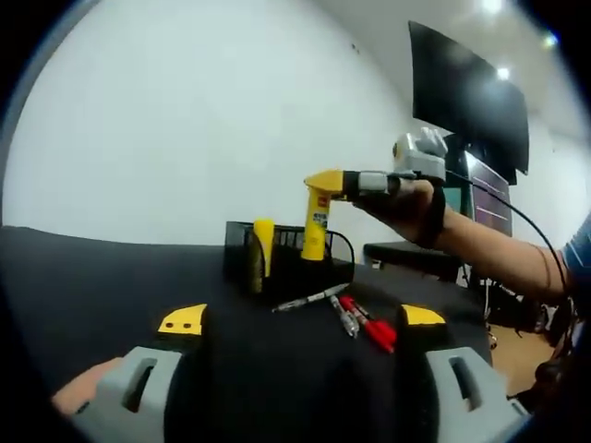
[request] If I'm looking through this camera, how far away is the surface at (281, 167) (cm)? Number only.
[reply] 71.3
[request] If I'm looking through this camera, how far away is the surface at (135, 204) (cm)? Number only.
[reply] 38.4
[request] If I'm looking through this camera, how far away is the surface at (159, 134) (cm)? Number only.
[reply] 39.9
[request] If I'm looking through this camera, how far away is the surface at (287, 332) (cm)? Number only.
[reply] 18.1
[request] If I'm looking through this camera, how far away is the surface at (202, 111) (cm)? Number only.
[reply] 47.7
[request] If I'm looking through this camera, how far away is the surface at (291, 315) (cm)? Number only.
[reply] 22.2
